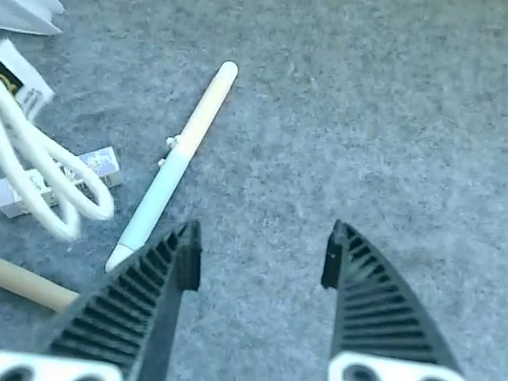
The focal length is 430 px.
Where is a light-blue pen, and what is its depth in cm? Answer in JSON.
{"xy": [174, 165], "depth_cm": 23.2}
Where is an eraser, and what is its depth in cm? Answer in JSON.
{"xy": [100, 161], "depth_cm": 22.4}
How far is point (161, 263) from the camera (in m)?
0.11
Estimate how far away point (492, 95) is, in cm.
28.4
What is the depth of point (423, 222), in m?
0.23
